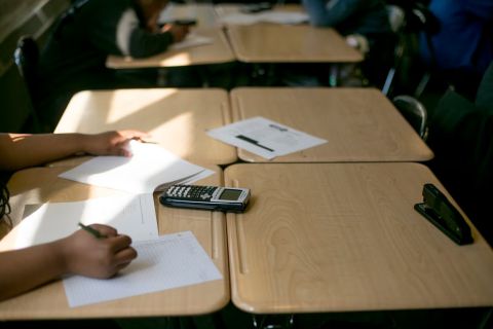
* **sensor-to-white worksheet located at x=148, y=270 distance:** 1.3 m
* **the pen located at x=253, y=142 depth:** 1.8 m
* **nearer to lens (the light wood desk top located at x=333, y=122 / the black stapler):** the black stapler
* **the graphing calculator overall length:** 0.2 m
